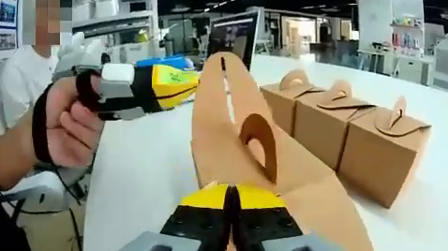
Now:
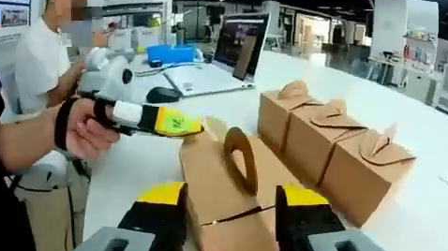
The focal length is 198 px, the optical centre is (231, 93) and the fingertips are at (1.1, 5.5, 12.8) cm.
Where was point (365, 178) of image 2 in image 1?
[387, 150]
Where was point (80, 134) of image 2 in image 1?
[65, 130]
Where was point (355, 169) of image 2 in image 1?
[374, 143]
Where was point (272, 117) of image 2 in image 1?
[276, 109]
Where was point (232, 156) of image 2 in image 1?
[249, 147]
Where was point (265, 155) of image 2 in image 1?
[285, 140]
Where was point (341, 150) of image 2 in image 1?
[356, 127]
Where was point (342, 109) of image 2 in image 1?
[347, 90]
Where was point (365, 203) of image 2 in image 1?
[390, 178]
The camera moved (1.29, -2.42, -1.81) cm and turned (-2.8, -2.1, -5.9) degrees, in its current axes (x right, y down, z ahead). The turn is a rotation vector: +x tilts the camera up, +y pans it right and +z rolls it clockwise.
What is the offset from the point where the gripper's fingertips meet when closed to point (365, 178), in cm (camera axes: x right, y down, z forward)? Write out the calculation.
In image 1: (387, 150)
Lens distortion: too large to triangulate
Depth ≈ 17.1 cm
Right of the camera ≈ 15.3 cm
Down from the camera ≈ 9.7 cm
Offset = (right, down, depth) - fingertips = (15.3, 9.7, 17.1) - (1.1, 5.5, 12.8) = (14.2, 4.2, 4.3) cm
Between the fingers? no
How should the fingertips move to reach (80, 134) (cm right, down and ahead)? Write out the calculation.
In image 1: (65, 130)
Lens distortion: too large to triangulate
Depth ≈ 19.2 cm
Right of the camera ≈ -19.1 cm
Down from the camera ≈ 5.2 cm
Offset = (right, down, depth) - fingertips = (-19.1, 5.2, 19.2) - (1.1, 5.5, 12.8) = (-20.2, -0.3, 6.4) cm
Between the fingers? no
